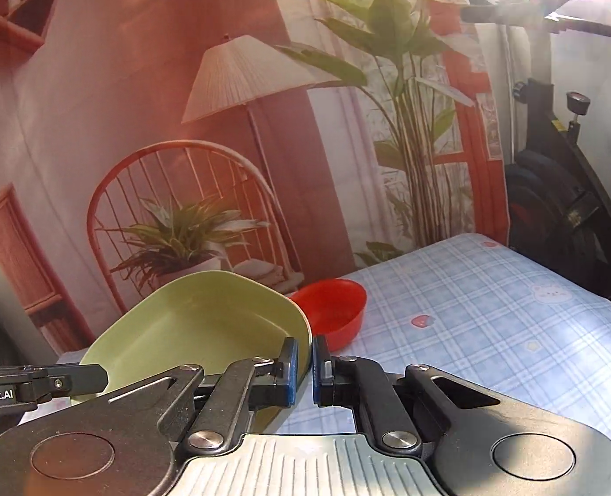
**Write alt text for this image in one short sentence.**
A robot gripper faces a green basin and a red bowl on a checked cloth, in front of a printed room backdrop.

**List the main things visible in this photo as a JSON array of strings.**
["green basin", "red bowl", "blue checked tablecloth", "backdrop printed with a lamp, chair and plants", "black gripper", "exercise bike"]

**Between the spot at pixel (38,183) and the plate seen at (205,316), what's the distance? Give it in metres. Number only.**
0.61

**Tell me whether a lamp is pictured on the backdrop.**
Yes, a lamp is pictured.

